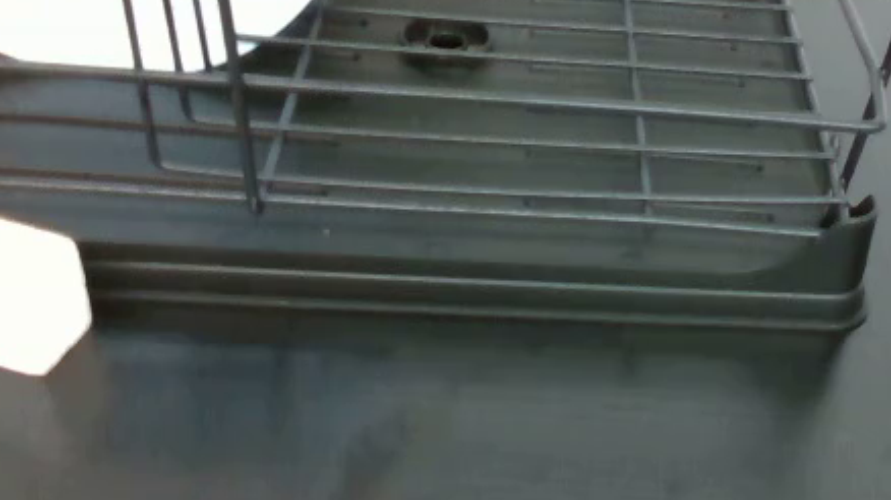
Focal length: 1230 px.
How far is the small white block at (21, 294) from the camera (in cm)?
35.7
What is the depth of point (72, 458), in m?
0.336
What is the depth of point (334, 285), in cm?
38.5
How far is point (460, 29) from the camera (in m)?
0.500
